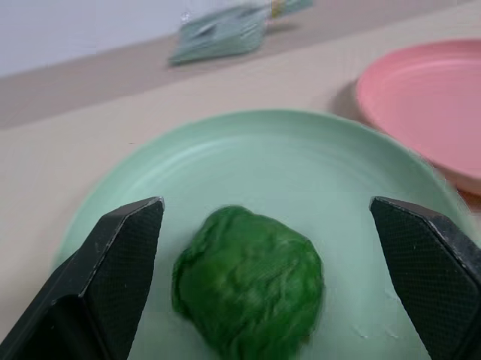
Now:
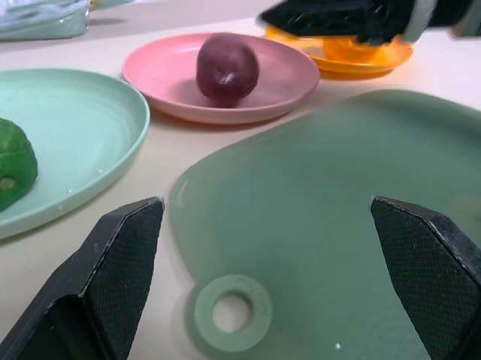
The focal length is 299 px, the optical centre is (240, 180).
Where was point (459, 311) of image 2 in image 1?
on the gripper
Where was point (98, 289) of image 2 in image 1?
on the gripper
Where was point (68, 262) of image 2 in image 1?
on the gripper
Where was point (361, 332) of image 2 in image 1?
out of view
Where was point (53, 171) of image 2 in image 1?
hidden
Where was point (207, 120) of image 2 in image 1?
out of view
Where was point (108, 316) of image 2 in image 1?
on the gripper
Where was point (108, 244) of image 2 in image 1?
on the gripper
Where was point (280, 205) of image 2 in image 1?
out of view
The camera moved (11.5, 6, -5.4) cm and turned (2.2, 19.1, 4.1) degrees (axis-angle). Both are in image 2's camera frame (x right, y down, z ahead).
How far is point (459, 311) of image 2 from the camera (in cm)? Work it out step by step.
Match in image 1: it moves with the camera, so can't triangulate
Depth by eye ≈ 6.1 cm
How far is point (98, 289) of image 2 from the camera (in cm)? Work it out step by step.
Match in image 1: it moves with the camera, so can't triangulate
Depth by eye ≈ 6.0 cm
